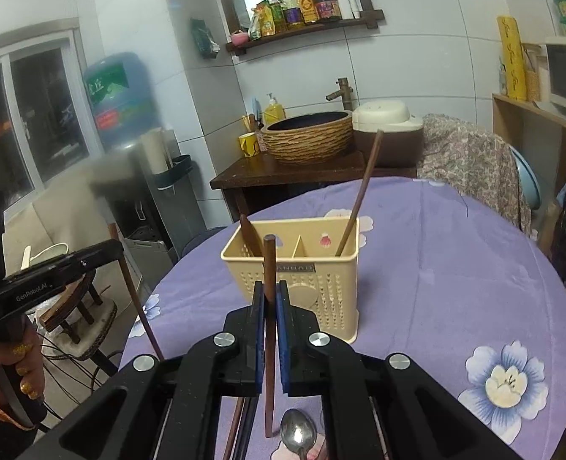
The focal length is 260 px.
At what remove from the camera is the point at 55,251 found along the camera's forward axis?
63.9 cm

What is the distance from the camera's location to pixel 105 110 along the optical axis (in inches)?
30.19

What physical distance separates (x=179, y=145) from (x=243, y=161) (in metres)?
0.305

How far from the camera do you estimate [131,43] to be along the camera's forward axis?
31.35 inches

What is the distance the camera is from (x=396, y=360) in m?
0.064

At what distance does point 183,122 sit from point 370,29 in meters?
0.933

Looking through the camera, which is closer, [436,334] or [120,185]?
[436,334]

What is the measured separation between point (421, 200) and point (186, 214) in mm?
971

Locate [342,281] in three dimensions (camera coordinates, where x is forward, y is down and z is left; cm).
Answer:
(24.5, 5.0, -5.8)

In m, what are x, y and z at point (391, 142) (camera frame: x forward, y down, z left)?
(0.689, -0.253, -0.322)

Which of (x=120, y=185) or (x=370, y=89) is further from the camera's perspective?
(x=370, y=89)

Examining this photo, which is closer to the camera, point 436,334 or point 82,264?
point 82,264

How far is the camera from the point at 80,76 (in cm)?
78.1

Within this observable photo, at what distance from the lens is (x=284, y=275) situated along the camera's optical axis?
25.7 cm

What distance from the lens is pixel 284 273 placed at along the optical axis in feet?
0.839

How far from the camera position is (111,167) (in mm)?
866

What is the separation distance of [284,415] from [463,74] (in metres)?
1.346

